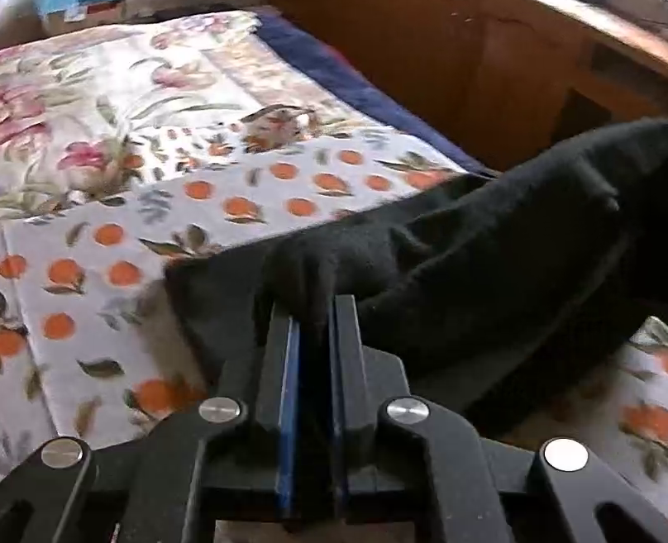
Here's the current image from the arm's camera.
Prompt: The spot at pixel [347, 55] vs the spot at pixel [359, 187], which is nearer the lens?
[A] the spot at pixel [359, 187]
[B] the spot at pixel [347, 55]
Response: A

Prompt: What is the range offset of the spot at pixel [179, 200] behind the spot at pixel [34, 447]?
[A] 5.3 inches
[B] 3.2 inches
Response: A

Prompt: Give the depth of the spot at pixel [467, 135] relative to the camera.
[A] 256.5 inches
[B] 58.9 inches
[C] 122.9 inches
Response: B

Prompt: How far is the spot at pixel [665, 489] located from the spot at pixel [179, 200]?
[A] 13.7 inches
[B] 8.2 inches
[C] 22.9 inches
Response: A

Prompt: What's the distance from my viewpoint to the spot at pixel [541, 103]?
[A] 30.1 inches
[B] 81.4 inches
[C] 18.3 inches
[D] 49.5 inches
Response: D

